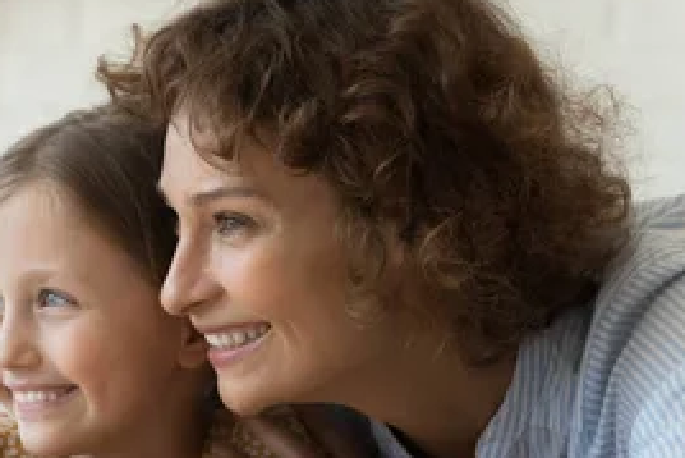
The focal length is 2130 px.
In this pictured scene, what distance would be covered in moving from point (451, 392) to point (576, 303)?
0.11 metres

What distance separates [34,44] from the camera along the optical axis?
3400 millimetres

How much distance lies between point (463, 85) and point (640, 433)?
0.25 metres

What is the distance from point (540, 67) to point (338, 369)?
10.0 inches

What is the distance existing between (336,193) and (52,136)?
233 mm

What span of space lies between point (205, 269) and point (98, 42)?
6.96 feet

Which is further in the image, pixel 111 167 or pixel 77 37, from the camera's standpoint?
pixel 77 37

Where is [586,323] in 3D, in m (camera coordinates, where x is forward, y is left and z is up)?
(1.46, -0.17, -0.06)

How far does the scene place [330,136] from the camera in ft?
4.30

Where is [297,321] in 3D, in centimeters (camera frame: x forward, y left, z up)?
(133, 3, -6)

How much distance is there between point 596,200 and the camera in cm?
146

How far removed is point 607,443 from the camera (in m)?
1.41

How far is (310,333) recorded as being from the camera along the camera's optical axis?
1337 mm

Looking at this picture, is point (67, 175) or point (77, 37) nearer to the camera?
point (67, 175)

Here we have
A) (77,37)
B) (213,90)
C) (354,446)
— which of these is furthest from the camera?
(77,37)

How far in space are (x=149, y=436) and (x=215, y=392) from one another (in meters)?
0.08

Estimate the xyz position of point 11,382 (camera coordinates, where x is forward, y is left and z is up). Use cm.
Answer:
(139, 22, -10)

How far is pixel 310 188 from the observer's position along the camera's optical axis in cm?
133

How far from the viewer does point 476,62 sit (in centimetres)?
137

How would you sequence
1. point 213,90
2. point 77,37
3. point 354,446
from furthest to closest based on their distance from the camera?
point 77,37
point 354,446
point 213,90

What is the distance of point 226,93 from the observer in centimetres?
130

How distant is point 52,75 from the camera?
11.2 ft
